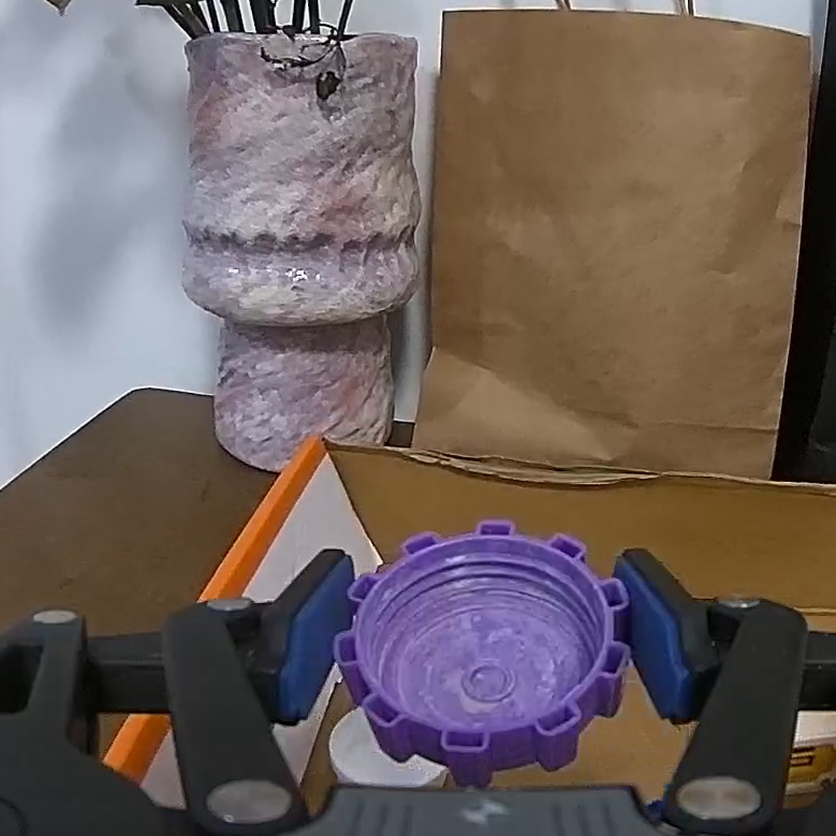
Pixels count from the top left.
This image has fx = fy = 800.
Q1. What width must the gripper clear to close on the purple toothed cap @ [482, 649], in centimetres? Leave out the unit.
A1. 4.9

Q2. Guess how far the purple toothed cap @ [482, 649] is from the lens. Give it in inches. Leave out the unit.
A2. 5.4

